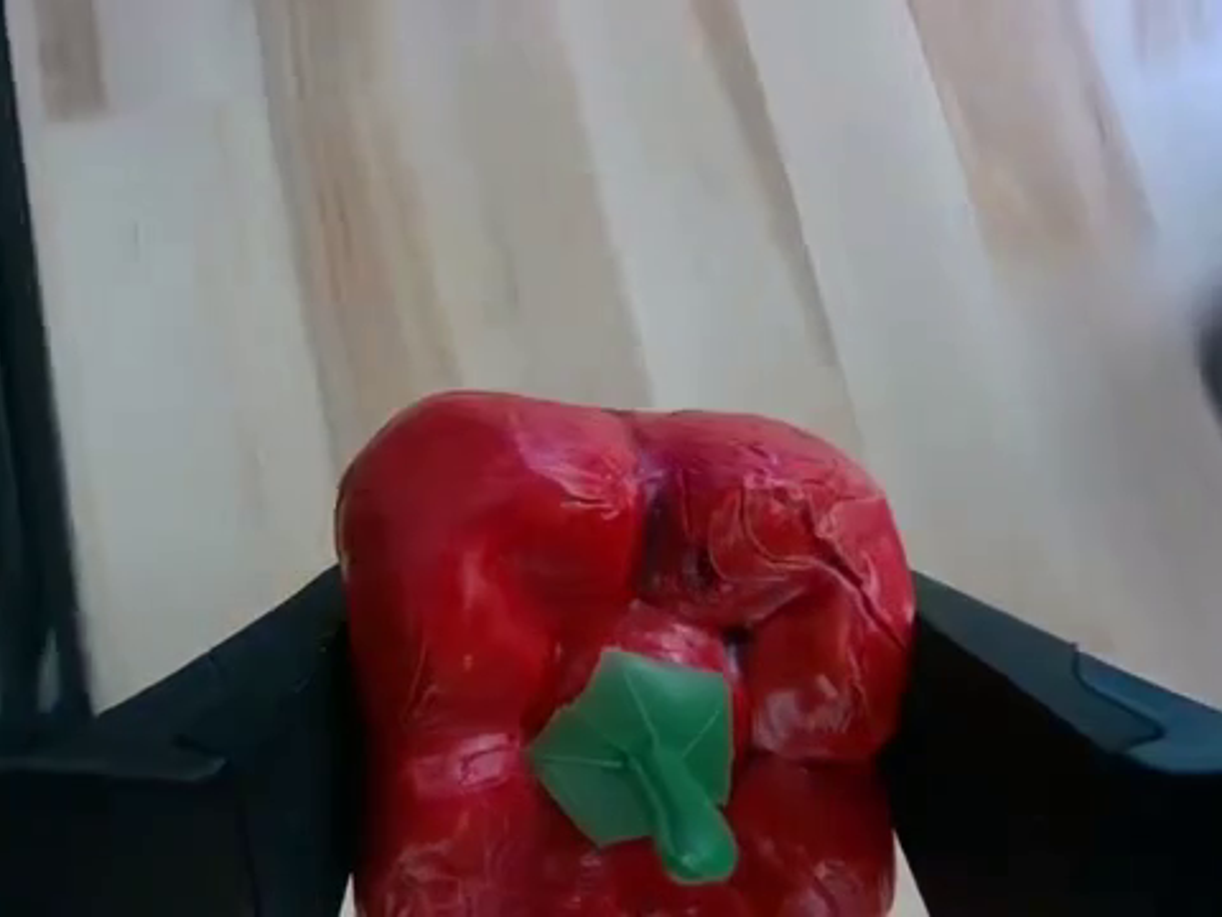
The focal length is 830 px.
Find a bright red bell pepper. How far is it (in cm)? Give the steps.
Location: (622, 635)
Endpoints: (352, 653), (907, 653)
Apparent size = 907 - 352 = 555 px
Real size: about 5.4 cm
Depth = focal length * real size / apparent size = 830 * 5.4 / 555 = 8.1 cm
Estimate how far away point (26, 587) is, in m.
0.193
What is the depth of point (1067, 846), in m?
0.063
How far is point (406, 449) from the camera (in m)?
0.087
